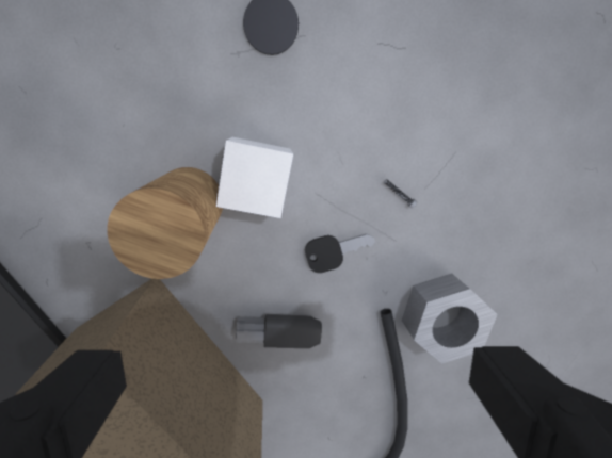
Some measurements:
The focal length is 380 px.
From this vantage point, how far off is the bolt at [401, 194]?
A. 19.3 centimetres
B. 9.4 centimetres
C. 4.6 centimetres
A

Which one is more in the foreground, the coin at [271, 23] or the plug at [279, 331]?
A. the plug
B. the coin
B

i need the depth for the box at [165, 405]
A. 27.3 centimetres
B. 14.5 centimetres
B

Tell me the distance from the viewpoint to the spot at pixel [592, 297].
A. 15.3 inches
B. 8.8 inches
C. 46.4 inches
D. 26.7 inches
B

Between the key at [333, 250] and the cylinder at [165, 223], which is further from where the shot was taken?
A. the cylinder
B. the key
B

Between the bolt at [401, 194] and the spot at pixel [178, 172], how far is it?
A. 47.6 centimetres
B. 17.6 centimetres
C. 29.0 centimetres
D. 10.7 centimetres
D

